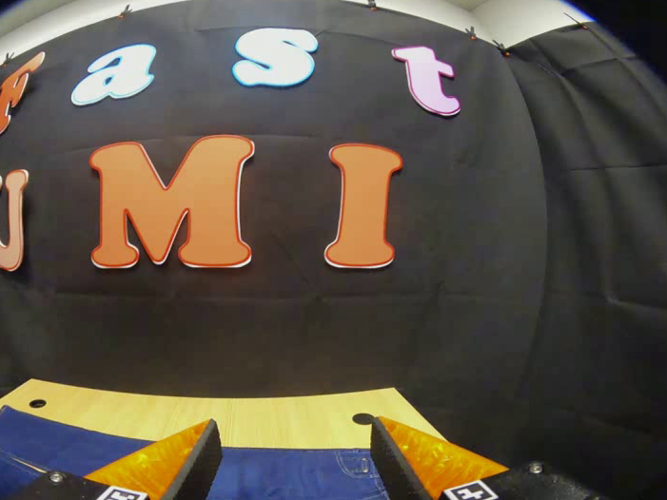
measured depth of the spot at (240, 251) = 54.5 centimeters
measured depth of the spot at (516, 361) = 64.8 centimeters
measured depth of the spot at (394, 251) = 62.8 centimeters
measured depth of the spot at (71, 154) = 45.3 centimeters
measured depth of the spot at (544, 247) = 64.9 centimeters
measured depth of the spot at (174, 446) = 8.8 centimeters
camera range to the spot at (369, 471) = 36.7 centimeters
